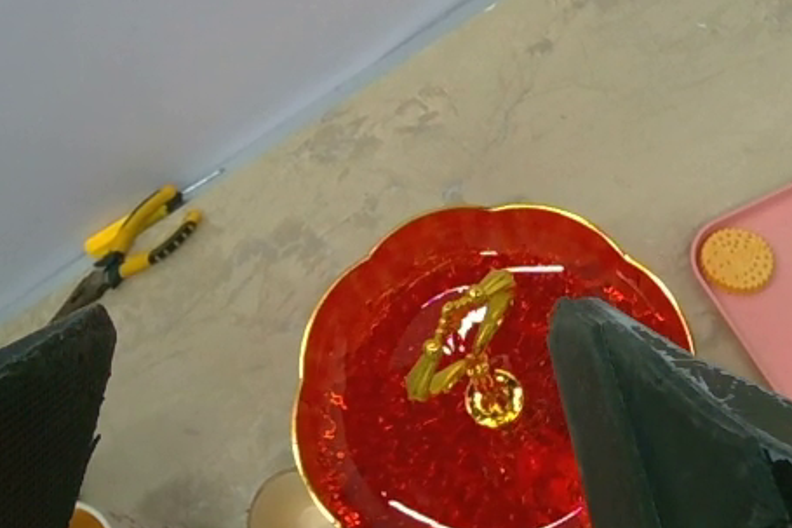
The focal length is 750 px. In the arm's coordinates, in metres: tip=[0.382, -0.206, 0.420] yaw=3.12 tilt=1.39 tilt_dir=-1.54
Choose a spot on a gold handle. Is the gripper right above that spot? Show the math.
Gold handle: pixel (493, 391)
Going straight down, the gripper lands at: (467, 476)
Error right in the picture ≈ 0.013 m
Error up in the picture ≈ 0.032 m
Picture right, in the arm's axes = (cos(yaw), sin(yaw)) = (cos(3.12), sin(3.12)) = (-1.000, 0.022)
Picture up, in the arm's axes = (-sin(yaw), cos(yaw)) = (-0.022, -1.000)
Move = error right × picture right + error up × picture up = 0.013 × (-1.000, 0.022) + 0.032 × (-0.022, -1.000) = (-0.014, -0.032) m
Goal = tip + move = (0.382, -0.206) + (-0.014, -0.032) = (0.368, -0.238) m
Length of the move = √((-0.014)² + (-0.032)²) = 0.035 m
Lined up (within 0.02 m)? 0.035 ≥ 0.02, so no
